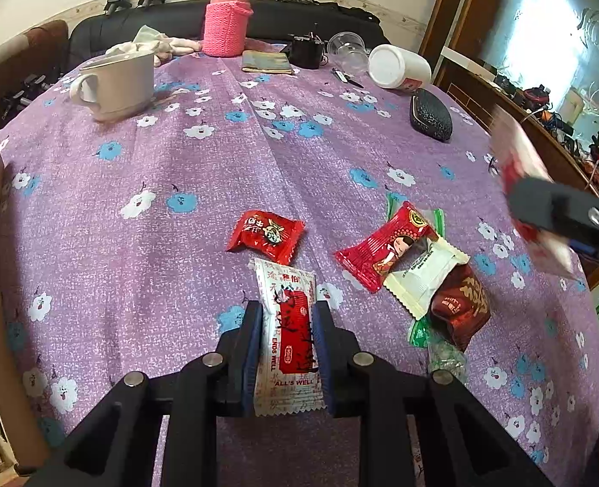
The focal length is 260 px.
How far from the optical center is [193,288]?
0.129 meters

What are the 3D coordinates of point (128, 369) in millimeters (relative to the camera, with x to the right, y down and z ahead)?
(-81, 61, 96)

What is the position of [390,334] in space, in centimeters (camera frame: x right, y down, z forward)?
(5.2, 5.1, 13.6)

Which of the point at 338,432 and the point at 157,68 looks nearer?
the point at 338,432

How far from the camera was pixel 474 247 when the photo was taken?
197 mm

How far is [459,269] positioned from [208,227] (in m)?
0.158

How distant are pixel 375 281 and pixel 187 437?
0.131 meters

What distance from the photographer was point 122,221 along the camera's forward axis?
0.142 metres

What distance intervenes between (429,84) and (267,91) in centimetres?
50.5

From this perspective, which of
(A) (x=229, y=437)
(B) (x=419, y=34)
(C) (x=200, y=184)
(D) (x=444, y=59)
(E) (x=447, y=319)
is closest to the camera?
(A) (x=229, y=437)

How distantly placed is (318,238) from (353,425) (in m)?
0.110

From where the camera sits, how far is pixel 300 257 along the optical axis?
0.153m

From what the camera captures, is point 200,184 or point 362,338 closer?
point 362,338

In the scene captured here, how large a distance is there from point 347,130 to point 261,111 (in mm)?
92

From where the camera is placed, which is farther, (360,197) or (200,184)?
(360,197)

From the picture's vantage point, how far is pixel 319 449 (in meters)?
0.093

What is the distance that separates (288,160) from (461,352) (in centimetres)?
18.4

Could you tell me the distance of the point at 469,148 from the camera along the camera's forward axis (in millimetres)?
328

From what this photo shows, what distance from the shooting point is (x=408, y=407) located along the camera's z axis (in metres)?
0.065

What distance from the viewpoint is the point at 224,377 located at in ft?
0.241

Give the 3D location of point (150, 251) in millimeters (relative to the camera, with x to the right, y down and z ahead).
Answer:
(-86, 5, 135)

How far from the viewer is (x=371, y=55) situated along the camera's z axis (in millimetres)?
383

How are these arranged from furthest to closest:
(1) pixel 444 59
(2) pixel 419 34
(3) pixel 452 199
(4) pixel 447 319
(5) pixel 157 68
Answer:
(2) pixel 419 34 → (1) pixel 444 59 → (5) pixel 157 68 → (3) pixel 452 199 → (4) pixel 447 319
